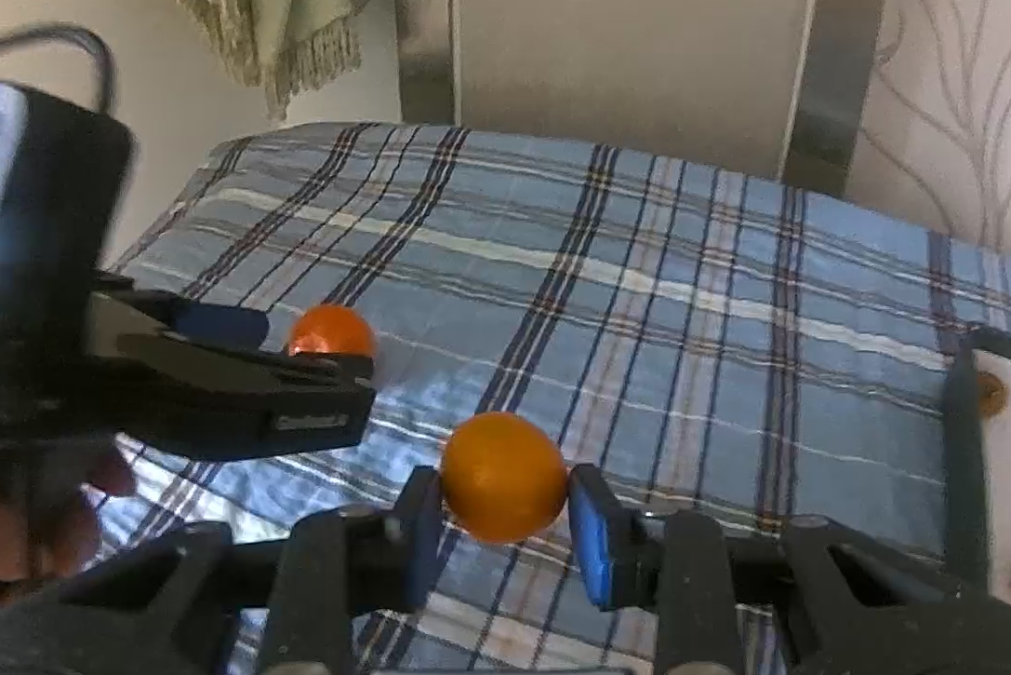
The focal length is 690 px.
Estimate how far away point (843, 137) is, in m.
0.461
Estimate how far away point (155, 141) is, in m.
0.535
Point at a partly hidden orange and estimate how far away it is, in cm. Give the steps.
Location: (331, 326)
Edges: (293, 328), (371, 330)
Size in the image = √((371 − 293)² + (330 − 328)²) = 78 px
Actual size ≈ 3.5 cm
Distance from the camera = focal length × actual size / size in the image = 690 × 3.5 / 78 = 31.0 cm
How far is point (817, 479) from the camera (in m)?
0.265
